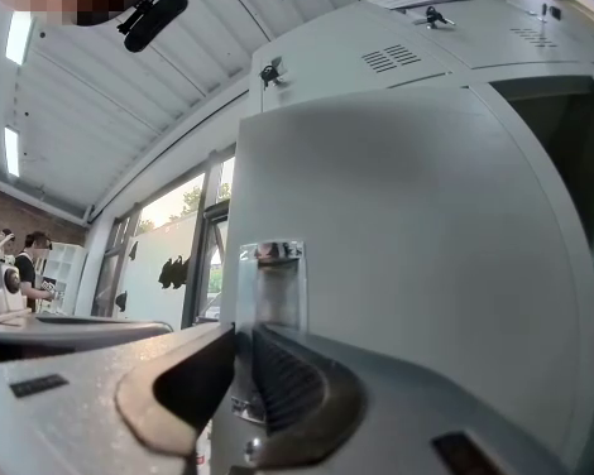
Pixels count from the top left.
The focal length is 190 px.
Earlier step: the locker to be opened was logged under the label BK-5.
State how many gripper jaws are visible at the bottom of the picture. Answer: Two jaws.
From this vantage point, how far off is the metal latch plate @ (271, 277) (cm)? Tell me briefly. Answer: Estimated at 11.9 centimetres.
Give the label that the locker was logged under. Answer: The locker was logged under the label BK-5.
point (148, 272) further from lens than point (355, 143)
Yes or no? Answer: Yes
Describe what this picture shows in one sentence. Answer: A gripper's dark-tipped jaws are positioned at the handle of a pale grey metal locker door, in a room with a white ceiling, windows and a person in the background.
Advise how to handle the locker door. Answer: Grip its handle and pull gently.
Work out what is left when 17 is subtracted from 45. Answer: Subtracting 17 from 45 leaves 28.
